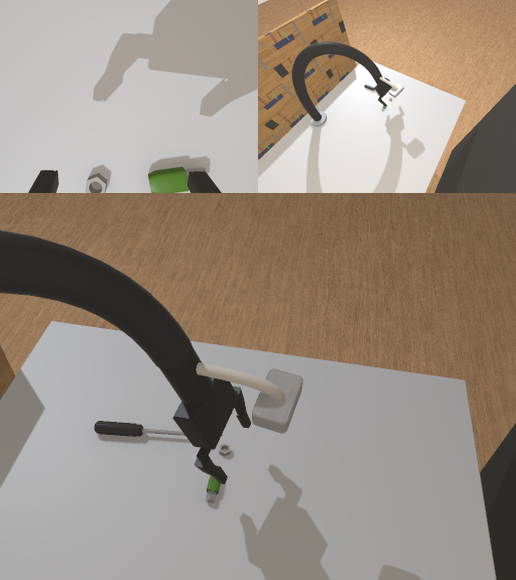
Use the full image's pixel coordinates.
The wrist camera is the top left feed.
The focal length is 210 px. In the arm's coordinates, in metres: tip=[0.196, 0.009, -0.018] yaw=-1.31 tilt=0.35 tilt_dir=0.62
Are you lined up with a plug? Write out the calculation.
Plug: at (171, 180)
Where the gripper would land: (126, 153)
Error right in the picture ≈ 0.034 m
Error up in the picture ≈ -0.015 m
Picture right, in the arm's axes = (cos(yaw), sin(yaw)) = (cos(-1.31), sin(-1.31)) = (0.258, -0.966)
Picture up, in the arm's axes = (-sin(yaw), cos(yaw)) = (0.966, 0.258)
Move = error right × picture right + error up × picture up = 0.034 × (0.258, -0.966) + (-0.015) × (0.966, 0.258) = (-0.006, -0.037) m
Target = tip + move = (0.196, 0.009) + (-0.006, -0.037) = (0.190, -0.028) m
Length of the move = √((-0.006)² + (-0.037)²) = 0.037 m
Lined up (within 0.02 m)? 0.037 ≥ 0.02, so no
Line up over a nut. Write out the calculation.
Nut: at (93, 190)
Where the gripper would land: (126, 153)
Error right in the picture ≈ -0.027 m
Error up in the picture ≈ -0.031 m
Picture right, in the arm's axes = (cos(yaw), sin(yaw)) = (cos(-1.31), sin(-1.31)) = (0.258, -0.966)
Picture up, in the arm's axes = (-sin(yaw), cos(yaw)) = (0.966, 0.258)
Move = error right × picture right + error up × picture up = -0.027 × (0.258, -0.966) + (-0.031) × (0.966, 0.258) = (-0.037, 0.018) m
Target = tip + move = (0.196, 0.009) + (-0.037, 0.018) = (0.159, 0.027) m
Length of the move = √((-0.037)² + 0.018²) = 0.041 m
Lined up before the move (within 0.02 m)? 0.041 ≥ 0.02, so no
